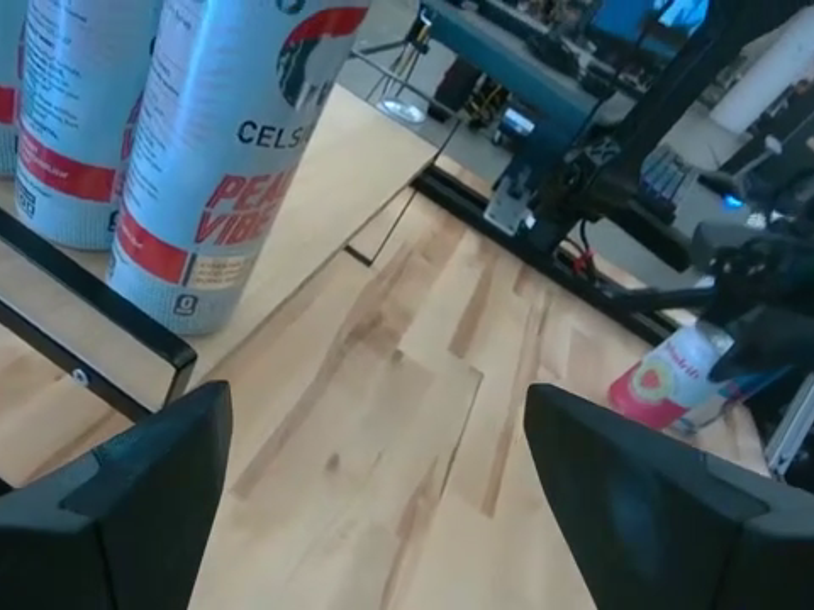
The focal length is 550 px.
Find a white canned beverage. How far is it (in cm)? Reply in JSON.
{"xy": [251, 56], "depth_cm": 15.1}
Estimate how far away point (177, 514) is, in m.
0.078
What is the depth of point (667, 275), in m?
0.978
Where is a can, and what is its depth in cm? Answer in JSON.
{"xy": [662, 388], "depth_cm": 55.7}
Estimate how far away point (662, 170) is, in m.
1.077
